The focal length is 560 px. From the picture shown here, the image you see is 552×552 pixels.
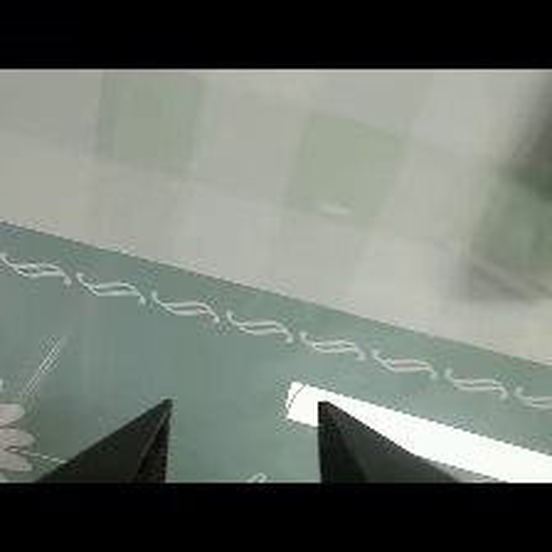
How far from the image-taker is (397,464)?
141 millimetres

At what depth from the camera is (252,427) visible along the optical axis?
0.322 meters

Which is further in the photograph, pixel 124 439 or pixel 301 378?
pixel 301 378

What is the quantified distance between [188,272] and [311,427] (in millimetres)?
116

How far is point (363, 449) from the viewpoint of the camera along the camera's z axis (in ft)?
0.499

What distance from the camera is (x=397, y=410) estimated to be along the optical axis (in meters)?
0.313

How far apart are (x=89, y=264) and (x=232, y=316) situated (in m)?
0.076

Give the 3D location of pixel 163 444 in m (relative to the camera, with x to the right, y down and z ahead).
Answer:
(-0.024, 0.044, 0.180)

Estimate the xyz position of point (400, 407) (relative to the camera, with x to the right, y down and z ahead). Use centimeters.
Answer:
(8.9, 5.6, 31.2)

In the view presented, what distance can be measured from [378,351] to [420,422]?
0.054 metres

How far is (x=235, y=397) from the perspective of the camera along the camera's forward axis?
312 mm

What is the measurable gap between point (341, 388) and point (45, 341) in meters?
0.162

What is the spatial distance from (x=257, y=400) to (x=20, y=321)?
134 millimetres

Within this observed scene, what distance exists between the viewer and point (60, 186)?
26.3 centimetres

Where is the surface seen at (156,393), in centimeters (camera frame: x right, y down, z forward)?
(-4.6, 4.8, 31.3)

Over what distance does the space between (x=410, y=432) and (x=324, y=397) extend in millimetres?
55

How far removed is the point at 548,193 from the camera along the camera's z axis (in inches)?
9.79

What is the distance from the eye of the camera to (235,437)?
32.6 cm

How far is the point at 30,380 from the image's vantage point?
1.040ft

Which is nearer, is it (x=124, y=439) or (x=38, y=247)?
(x=124, y=439)
